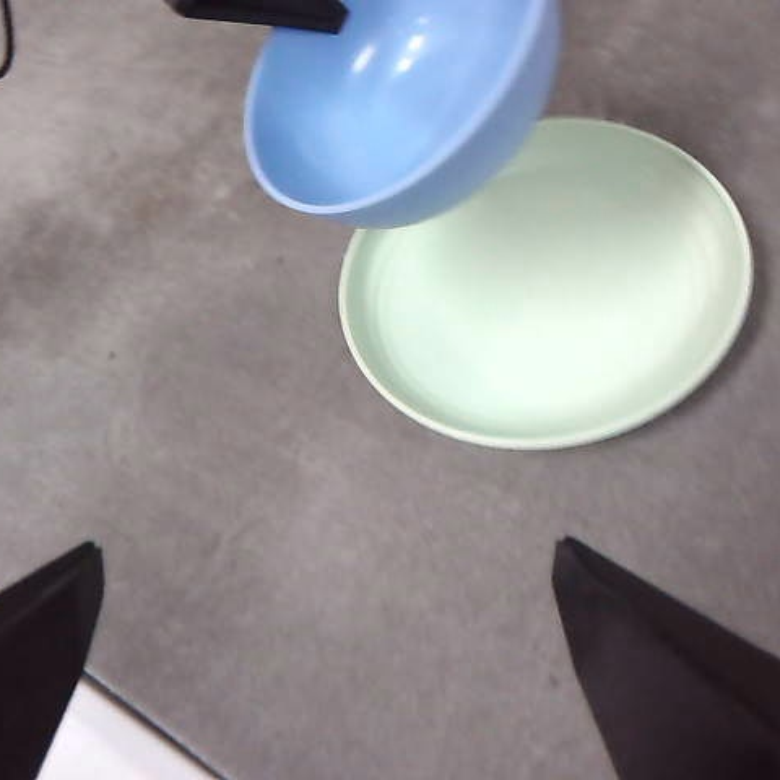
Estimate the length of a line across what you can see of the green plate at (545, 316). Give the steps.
Actual size ≈ 19.2 cm
Opposite edges: (385, 396), (725, 192)
Size in the image = √((725 − 385)² + (396 − 192)²) = 397 px
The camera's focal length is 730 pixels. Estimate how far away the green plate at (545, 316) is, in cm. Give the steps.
Distance from the camera = focal length × actual size / size in the image = 730 × 19.2 / 397 = 35.3 cm
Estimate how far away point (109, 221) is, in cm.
52.0
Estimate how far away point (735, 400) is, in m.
0.340
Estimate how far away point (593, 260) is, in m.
0.388
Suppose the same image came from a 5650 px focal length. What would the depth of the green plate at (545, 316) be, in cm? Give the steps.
Distance from the camera = focal length × actual size / size in the image = 5650 × 19.2 / 397 = 273.2 cm
